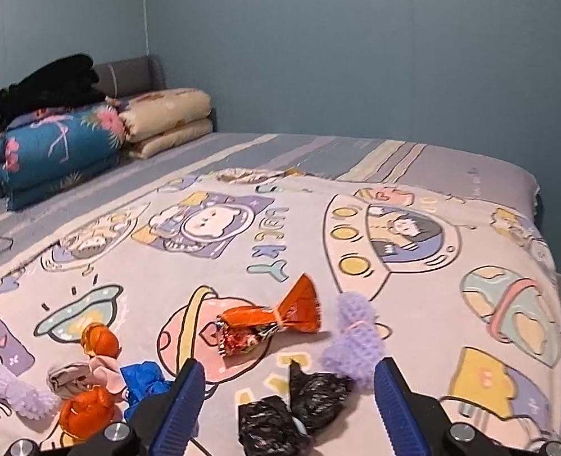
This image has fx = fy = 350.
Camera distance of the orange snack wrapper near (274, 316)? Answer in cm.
around 37 centimeters
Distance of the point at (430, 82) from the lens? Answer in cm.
around 133 centimeters
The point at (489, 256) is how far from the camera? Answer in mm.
around 466 millimeters
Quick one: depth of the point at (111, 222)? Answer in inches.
around 31 inches
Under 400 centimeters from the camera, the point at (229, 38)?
yes
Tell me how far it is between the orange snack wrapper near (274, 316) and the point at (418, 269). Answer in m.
around 0.22 meters
